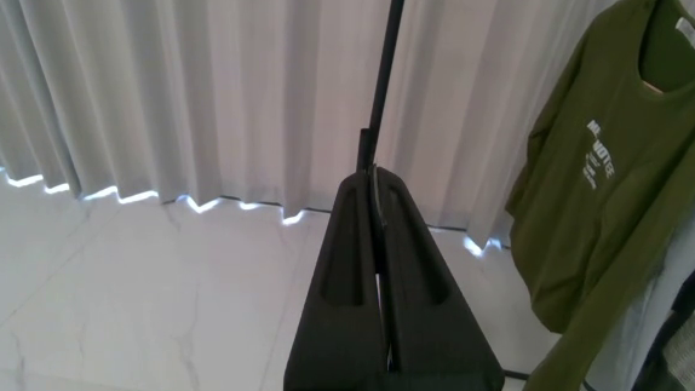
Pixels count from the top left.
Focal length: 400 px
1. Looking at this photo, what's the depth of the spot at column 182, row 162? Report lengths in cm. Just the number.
167
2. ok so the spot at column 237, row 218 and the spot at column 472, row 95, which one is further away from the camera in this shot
spot at column 237, row 218
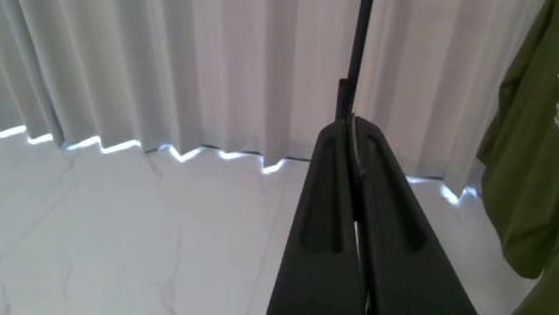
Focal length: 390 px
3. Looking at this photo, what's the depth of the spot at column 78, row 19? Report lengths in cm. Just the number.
146
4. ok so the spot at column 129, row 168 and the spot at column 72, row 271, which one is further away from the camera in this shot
spot at column 129, row 168
